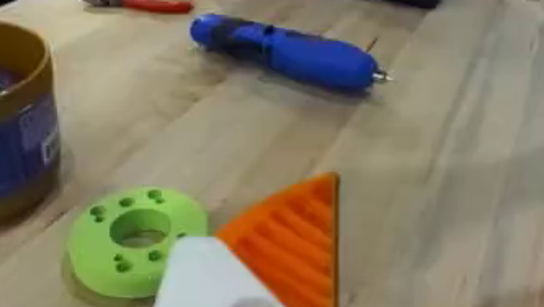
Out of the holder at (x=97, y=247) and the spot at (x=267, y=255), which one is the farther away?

The holder at (x=97, y=247), by depth.

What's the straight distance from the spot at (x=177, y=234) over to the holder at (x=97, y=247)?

48 millimeters or so.

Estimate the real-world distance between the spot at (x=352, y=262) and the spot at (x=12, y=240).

It comes to 225 millimeters.

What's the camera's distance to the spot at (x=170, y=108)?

The depth is 556 millimeters.

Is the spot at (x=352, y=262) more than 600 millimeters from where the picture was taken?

no

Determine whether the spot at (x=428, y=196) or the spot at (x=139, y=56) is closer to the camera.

Pretty sure it's the spot at (x=428, y=196).

